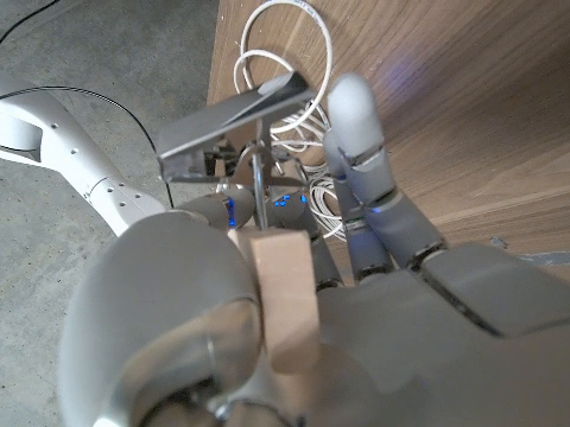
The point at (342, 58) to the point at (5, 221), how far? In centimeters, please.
88 cm.
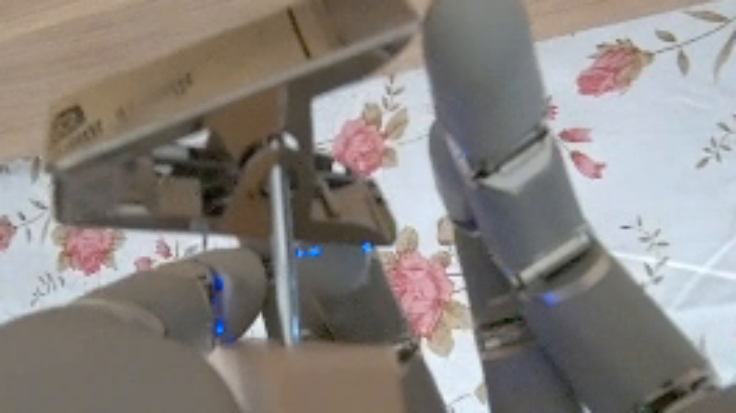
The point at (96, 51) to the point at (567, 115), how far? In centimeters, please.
34 cm.
